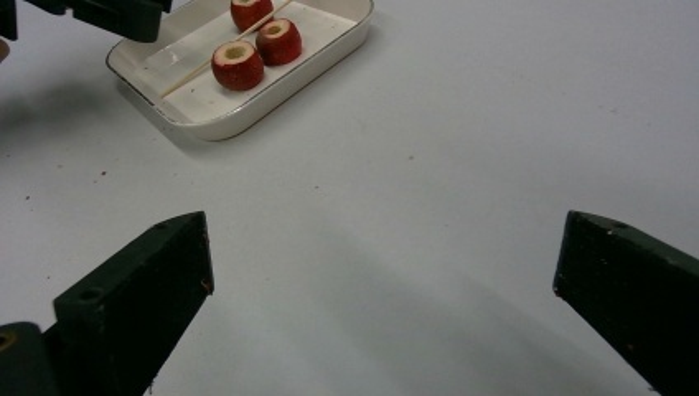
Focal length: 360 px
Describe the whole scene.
A white tray with a dark rim sits near the top left of a white surface, holding red, round fruit-like pieces with hollowed centres and a thin wooden stick. Two dark gripper fingers reach in from the lower left and lower right, with nothing held between them. Another dark object shows at the top left corner, and small specks are scattered on the surface.
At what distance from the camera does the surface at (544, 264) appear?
That's 0.127 m.
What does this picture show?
It shows an open, empty gripper over a white surface, with a white tray of red, hollowed fruit-like pieces and a thin stick in the background.
